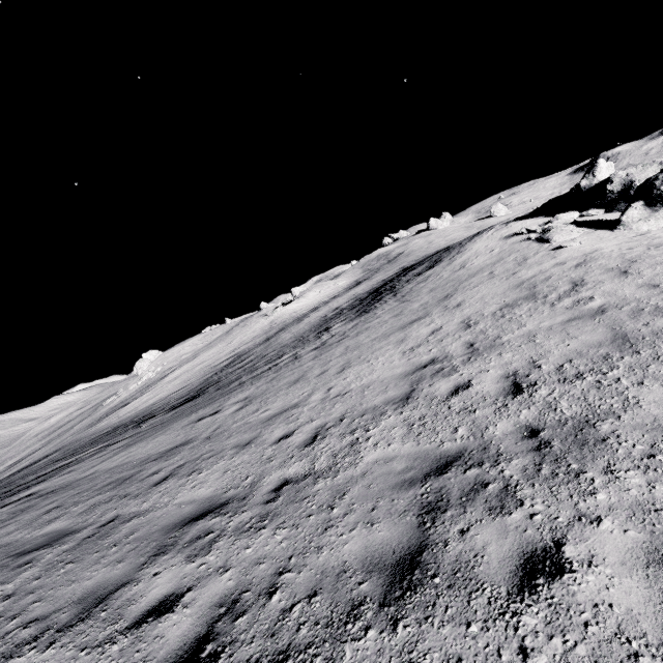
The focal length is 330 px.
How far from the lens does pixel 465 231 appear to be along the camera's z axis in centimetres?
4919

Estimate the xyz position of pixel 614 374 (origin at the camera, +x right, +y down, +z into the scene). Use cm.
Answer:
(456, 69, 533)

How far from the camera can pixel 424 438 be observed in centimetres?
563

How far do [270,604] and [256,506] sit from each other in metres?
2.16

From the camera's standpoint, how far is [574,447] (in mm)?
4156

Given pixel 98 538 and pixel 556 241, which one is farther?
pixel 556 241

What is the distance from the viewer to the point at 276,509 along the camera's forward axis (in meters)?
5.17

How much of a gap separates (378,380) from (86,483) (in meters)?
10.1

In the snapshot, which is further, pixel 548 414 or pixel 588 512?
pixel 548 414

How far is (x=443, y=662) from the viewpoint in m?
2.37

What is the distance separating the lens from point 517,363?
6.84 meters

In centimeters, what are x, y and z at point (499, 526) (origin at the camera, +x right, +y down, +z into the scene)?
(171, 198, 336)

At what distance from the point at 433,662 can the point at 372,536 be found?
58.7 inches

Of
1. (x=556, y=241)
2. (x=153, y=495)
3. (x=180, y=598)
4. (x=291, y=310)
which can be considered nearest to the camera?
(x=180, y=598)

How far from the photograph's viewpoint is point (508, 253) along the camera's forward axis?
15.7 m

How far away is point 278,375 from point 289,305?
33493 mm

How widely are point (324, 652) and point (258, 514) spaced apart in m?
2.70

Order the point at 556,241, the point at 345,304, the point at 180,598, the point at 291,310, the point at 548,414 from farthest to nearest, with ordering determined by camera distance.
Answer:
the point at 291,310 → the point at 345,304 → the point at 556,241 → the point at 548,414 → the point at 180,598

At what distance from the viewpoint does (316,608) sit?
3.17 m

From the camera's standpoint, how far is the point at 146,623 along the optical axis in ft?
12.3

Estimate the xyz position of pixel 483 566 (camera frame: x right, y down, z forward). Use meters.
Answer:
(1.37, 2.12, 3.00)

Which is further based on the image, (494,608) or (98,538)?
(98,538)

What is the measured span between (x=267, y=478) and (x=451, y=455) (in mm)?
3429
